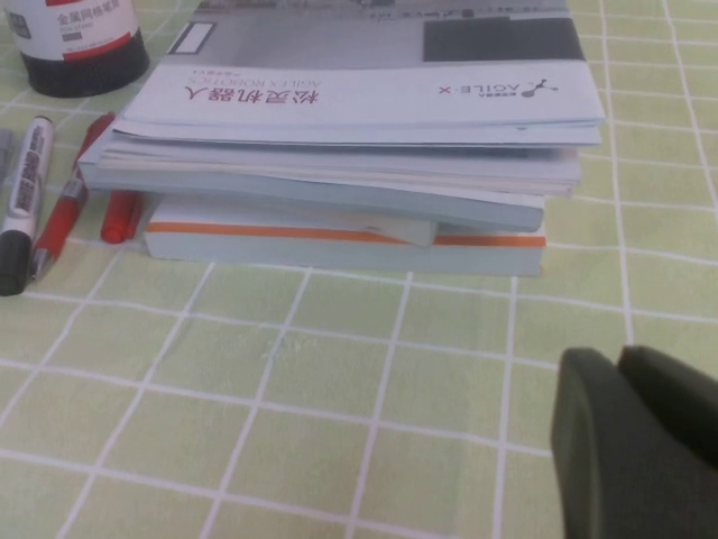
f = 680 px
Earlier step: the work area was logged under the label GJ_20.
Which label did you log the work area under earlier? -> The work area was logged under the label GJ_20.
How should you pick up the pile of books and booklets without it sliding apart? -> Grip it firmly and keep it level.
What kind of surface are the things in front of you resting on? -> They are on a pale green surface with a grid of white lines.
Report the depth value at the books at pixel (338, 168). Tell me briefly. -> From the lens, the books at pixel (338, 168) is about 29.3 cm away.
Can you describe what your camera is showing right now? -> A stack of books and booklets sits on a gridded surface, with markers and pens and part of a dark container to the left, and a dark gripper part at the lower right.
